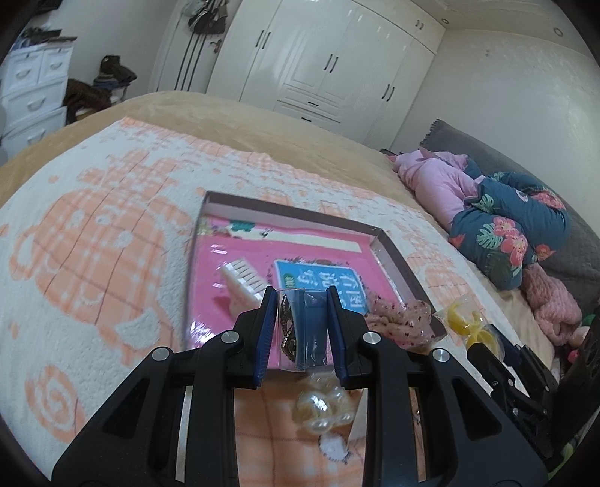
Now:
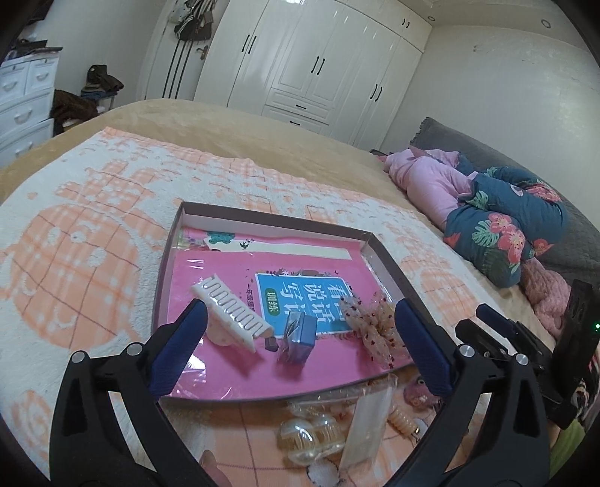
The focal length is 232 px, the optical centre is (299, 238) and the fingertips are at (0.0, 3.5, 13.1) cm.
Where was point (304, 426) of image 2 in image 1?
[319, 396]
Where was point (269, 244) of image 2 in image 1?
[286, 234]
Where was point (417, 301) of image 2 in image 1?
[421, 295]
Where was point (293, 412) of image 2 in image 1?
[310, 383]
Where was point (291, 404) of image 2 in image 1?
[309, 375]
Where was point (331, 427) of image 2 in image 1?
[343, 400]
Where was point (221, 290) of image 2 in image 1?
[248, 272]
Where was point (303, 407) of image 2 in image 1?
[319, 378]
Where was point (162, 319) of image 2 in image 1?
[191, 299]
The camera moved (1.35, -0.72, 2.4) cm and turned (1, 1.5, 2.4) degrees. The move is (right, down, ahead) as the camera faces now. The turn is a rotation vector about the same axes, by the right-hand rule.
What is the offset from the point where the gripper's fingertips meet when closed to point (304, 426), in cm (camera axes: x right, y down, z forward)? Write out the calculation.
In image 1: (319, 396)
Lens distortion: too large to triangulate
Estimated depth ≈ 11.9 cm
Right of the camera ≈ 0.3 cm
Down from the camera ≈ 12.8 cm
Offset = (right, down, depth) - fingertips = (0.3, 12.8, 11.9) - (0.0, 3.5, 13.1) = (0.3, 9.3, -1.2) cm
Would closing now pinch that exact spot? no
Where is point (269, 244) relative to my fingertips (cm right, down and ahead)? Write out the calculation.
In image 1: (286, 234)
Lens distortion: small
Corrected for the turn = (286, 234) rotated by (-1, -1.5, -2.4) degrees = (280, 239)
Shift in x = 280 - 269 = 11 px
Pixels from centre = 280 - 299 = -19 px
Depth = (focal length * move right - pixels from centre * move ahead) / shift = (232 * 1.35 - (-19) * 2.4) / 11 = (313.2 - (-45.6)) / 11 = 358.8 / 11 = 32.6 cm
Right of the camera = (x - centre x) * depth / focal length = (269 - 299) * 32.6 / 232 = -4.2 cm
Down from the camera = (y - centre y) * depth / focal length = (244 - 238) * 32.6 / 232 = 0.8 cm
Offset = (right, down, depth) - fingertips = (-4.2, 0.8, 32.6) - (0.0, 3.5, 13.1) = (-4.2, -2.7, 19.5) cm
Would closing now pinch that exact spot? no
